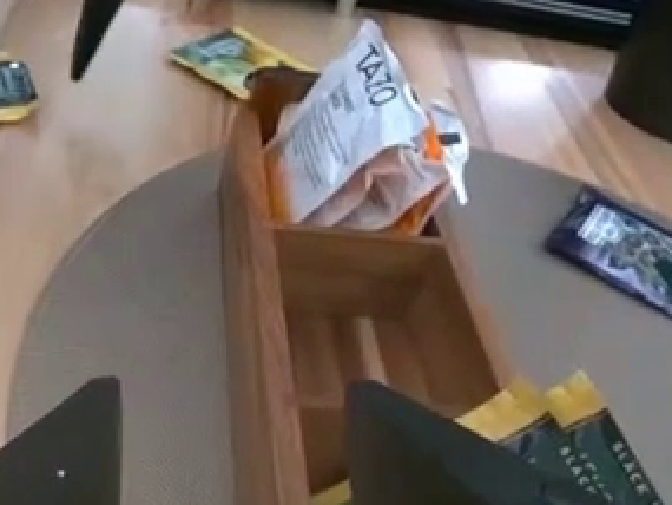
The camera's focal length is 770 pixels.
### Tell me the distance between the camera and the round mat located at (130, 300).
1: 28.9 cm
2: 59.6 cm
1

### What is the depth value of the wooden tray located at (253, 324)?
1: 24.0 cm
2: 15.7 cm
1

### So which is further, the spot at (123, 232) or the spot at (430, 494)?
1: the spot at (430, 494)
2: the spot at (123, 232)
2

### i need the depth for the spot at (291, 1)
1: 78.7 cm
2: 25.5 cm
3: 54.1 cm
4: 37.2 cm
3

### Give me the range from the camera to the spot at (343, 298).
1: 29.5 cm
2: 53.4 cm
1

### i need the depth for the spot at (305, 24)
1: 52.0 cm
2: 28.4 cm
1

